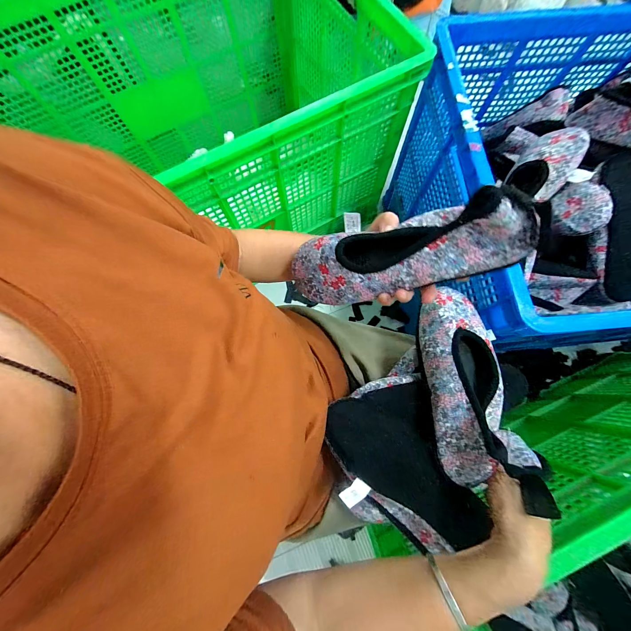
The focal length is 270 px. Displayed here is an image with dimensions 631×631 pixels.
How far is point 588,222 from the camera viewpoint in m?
0.481

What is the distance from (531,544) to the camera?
241mm

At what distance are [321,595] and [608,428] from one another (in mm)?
653

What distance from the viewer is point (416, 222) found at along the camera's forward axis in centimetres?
28.0

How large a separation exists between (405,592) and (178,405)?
0.893 ft

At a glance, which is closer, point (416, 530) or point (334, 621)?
point (334, 621)

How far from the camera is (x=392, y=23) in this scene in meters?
0.604

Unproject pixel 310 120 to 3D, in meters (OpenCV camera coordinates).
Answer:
(-0.010, -0.375, 0.510)

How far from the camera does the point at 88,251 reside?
159mm

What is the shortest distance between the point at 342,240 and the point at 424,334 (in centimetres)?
19.1

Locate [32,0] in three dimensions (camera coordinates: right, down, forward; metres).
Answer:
(-0.645, -0.717, 0.605)

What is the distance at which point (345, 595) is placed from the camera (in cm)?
25.7

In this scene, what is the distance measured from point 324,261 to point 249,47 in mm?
1101

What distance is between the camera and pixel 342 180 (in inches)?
28.78

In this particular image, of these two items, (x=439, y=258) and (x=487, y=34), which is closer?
(x=439, y=258)

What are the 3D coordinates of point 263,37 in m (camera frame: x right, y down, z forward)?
(-0.181, -0.965, 0.922)

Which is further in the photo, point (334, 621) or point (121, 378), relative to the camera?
point (334, 621)

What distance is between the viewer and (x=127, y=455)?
0.148 m

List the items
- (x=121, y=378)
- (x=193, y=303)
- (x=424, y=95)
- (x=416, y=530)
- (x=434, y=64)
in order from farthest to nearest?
(x=424, y=95), (x=434, y=64), (x=416, y=530), (x=193, y=303), (x=121, y=378)

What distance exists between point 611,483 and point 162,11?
4.626ft

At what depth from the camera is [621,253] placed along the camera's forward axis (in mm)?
524

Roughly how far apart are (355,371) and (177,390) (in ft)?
1.060

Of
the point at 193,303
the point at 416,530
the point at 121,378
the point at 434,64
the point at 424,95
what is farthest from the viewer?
the point at 424,95
